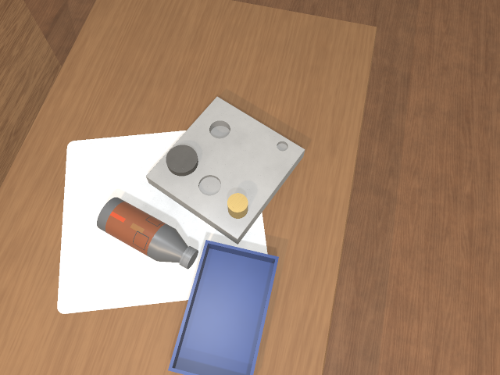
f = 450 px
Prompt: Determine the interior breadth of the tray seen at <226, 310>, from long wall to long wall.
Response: 10 centimeters

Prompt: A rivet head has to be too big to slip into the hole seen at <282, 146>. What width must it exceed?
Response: 2 centimeters

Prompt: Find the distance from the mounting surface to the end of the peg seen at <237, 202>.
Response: 3 centimeters

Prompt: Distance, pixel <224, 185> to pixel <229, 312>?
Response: 19 centimeters

